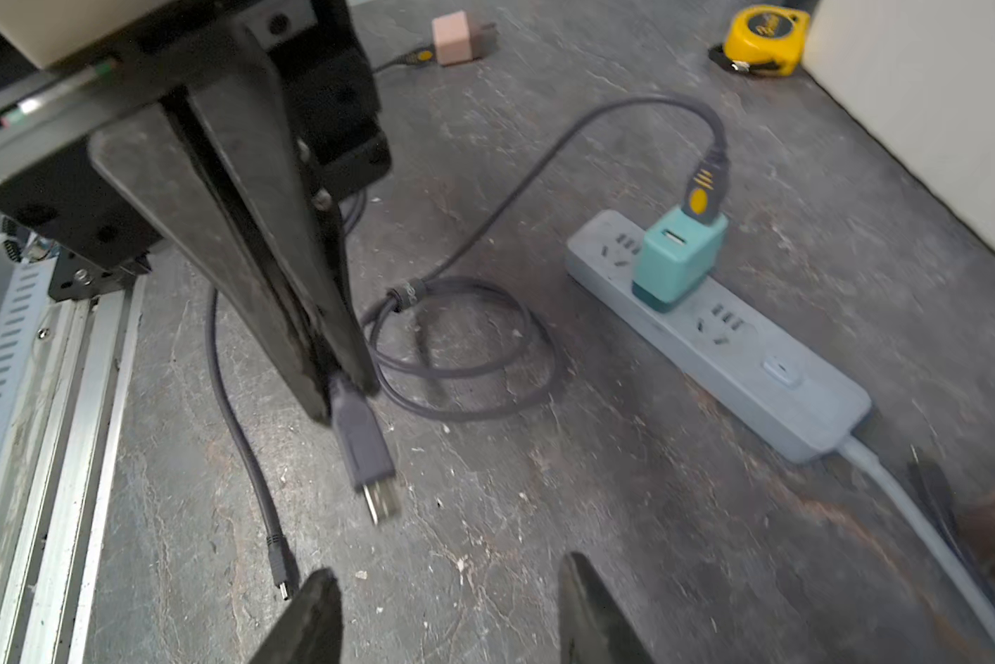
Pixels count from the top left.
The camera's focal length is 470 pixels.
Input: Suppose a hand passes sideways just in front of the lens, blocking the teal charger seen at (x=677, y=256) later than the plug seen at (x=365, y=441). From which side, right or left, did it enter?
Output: left
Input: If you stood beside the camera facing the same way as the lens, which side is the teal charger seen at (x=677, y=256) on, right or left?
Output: right
